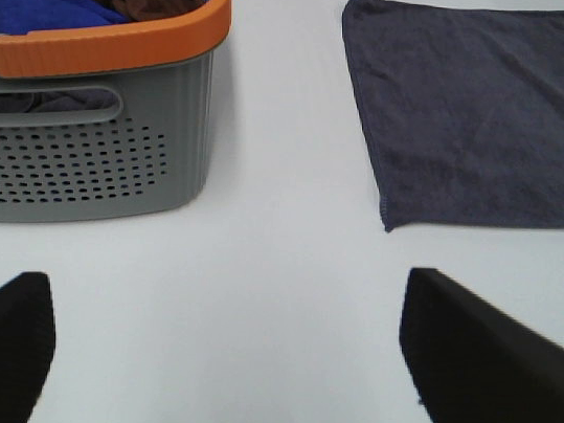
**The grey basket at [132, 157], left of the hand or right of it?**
left

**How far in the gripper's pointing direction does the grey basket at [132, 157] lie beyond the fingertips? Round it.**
25 cm

